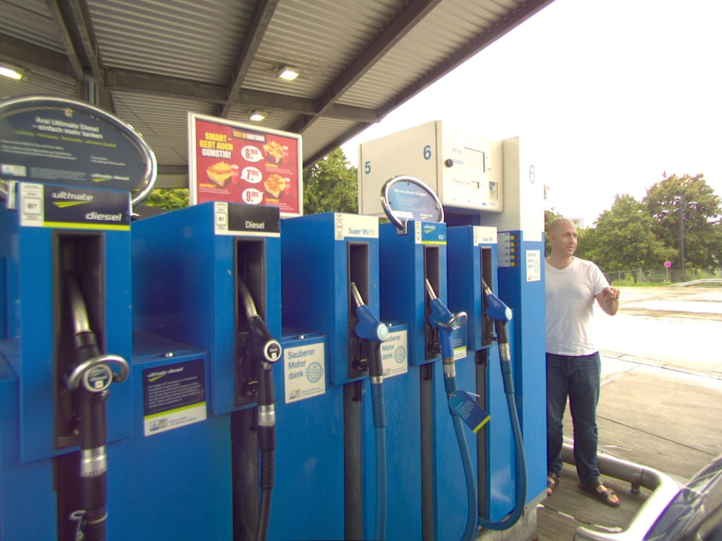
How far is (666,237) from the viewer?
50.7m

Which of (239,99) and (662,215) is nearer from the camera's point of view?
(239,99)

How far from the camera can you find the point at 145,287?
2.10 metres

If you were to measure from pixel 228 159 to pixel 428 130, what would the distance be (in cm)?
93

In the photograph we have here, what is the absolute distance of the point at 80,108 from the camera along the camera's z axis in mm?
982

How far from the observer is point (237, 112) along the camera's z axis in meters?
1.28

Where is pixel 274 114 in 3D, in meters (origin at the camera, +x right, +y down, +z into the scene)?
(-0.26, -0.46, 1.34)

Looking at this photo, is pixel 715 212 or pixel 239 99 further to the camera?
pixel 715 212

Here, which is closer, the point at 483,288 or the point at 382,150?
the point at 382,150

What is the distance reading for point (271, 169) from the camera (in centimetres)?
157

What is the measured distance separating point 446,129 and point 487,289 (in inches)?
36.8

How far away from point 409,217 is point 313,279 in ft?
1.74

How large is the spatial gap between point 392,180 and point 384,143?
503 mm

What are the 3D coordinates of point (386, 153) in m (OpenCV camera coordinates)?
(0.12, -0.53, 2.13)

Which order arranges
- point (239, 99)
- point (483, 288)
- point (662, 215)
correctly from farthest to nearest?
point (662, 215) → point (483, 288) → point (239, 99)

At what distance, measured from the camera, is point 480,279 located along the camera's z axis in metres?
2.42

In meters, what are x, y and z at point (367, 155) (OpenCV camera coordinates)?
(0.03, -0.55, 2.23)

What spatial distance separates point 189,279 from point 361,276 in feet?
2.78

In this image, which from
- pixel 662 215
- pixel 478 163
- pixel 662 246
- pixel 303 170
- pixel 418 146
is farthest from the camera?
pixel 662 215

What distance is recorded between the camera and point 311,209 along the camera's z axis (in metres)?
1.70

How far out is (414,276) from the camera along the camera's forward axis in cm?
222

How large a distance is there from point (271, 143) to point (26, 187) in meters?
1.37

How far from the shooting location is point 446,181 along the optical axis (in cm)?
199
